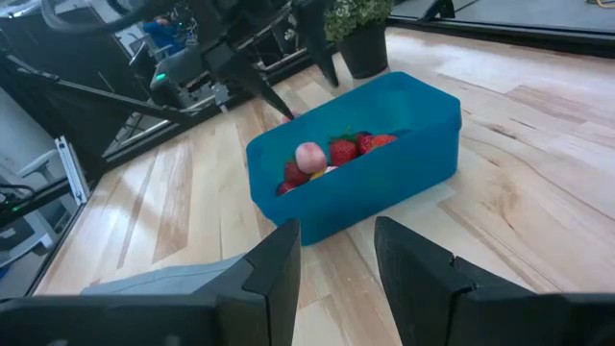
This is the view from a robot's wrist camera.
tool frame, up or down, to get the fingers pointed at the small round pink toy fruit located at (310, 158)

Move down.

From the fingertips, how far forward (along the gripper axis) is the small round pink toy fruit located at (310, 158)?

I'd say 20.7 centimeters.

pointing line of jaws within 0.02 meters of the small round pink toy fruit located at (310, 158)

no

